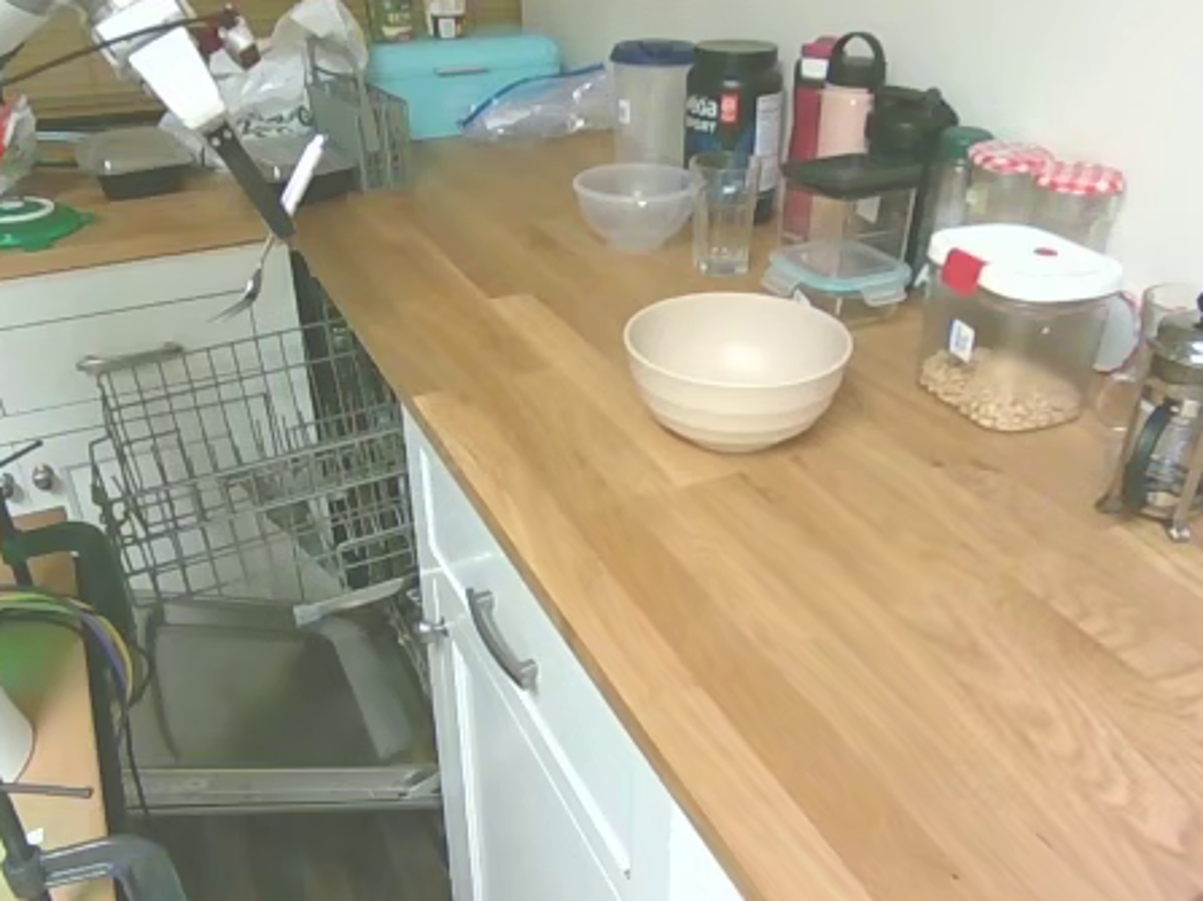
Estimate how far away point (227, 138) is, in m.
0.886
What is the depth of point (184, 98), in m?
0.806
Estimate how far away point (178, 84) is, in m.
0.805
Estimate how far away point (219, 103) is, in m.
0.817
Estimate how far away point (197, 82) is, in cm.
80.8
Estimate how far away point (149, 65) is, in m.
0.801
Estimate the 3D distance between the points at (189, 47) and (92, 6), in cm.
10.7
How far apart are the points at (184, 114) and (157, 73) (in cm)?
3.5
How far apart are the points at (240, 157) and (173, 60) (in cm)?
10.8
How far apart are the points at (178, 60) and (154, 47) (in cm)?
2.1
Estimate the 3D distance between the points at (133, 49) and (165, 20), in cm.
3.4
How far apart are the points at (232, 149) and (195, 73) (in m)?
0.093
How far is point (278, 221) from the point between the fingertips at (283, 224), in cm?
1.0
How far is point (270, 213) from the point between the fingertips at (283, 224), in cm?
1.7
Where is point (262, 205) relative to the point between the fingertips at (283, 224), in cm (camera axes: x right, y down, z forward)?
-1.3, -1.3, -1.8
